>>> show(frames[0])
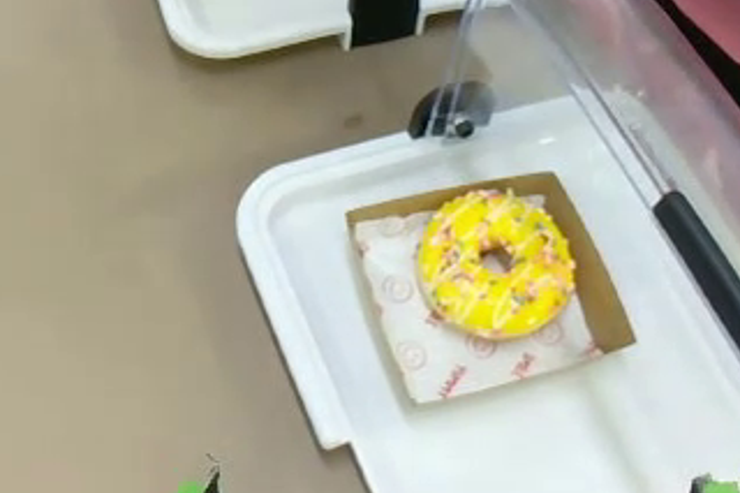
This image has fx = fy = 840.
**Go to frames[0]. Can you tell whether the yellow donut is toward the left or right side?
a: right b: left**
a

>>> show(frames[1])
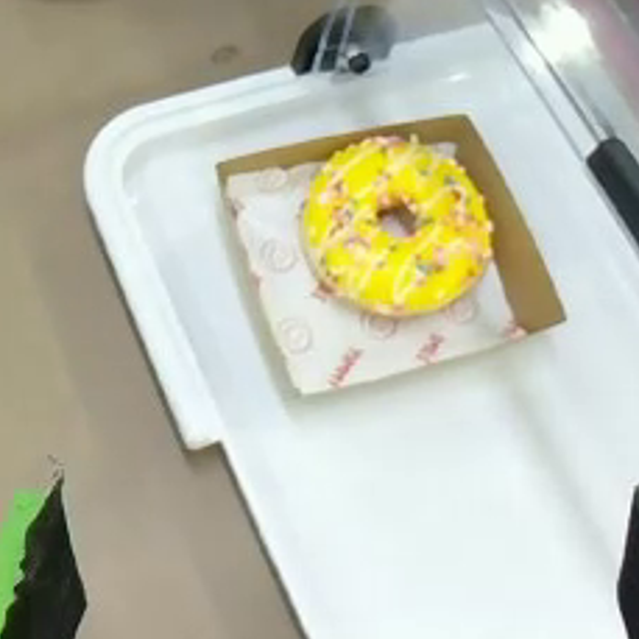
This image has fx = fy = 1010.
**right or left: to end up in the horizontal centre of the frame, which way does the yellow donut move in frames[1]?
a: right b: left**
b

